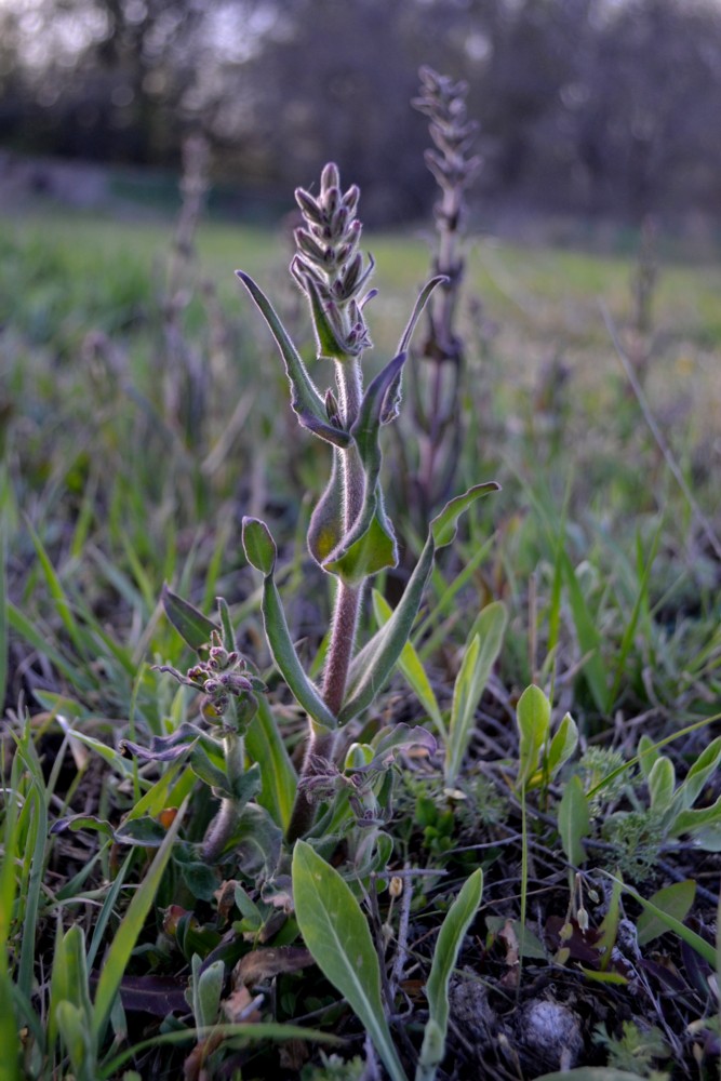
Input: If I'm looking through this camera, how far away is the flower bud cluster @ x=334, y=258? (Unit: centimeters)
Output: 35.2 centimeters
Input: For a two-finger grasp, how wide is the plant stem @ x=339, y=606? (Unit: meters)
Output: 0.008 meters
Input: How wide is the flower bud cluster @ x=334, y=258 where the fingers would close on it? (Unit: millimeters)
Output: 23 millimeters
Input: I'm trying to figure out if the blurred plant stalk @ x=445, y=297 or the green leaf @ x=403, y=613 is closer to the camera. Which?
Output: the green leaf
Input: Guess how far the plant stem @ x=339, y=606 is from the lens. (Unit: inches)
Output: 15.7 inches
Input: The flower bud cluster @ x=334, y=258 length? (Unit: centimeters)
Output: 5.5 centimeters
